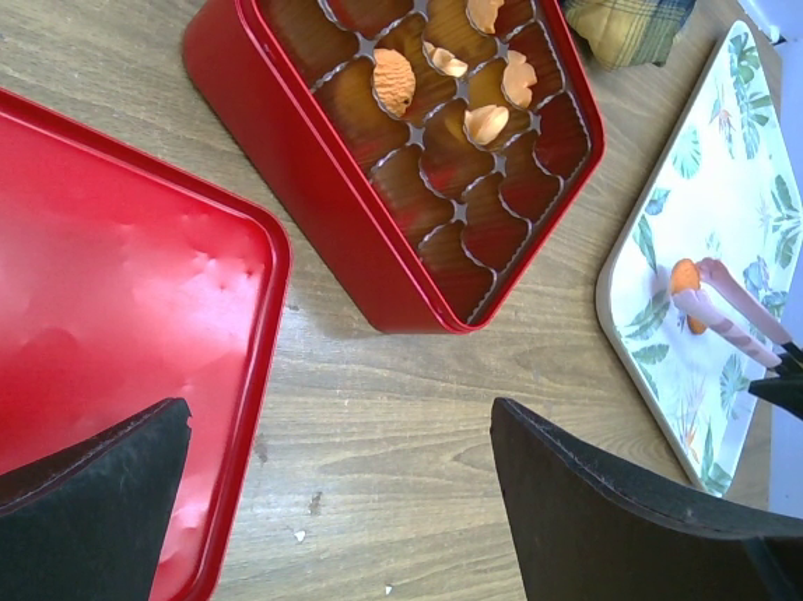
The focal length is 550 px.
Left or right: which way does the red box @ x=238, y=63 travel to reach the red lid @ x=90, y=285 in this shot?
[a] left
[b] right
-> a
In this photo, would you say the red lid @ x=90, y=285 is down or up from the red box @ x=238, y=63?
[a] up
[b] down
-> b
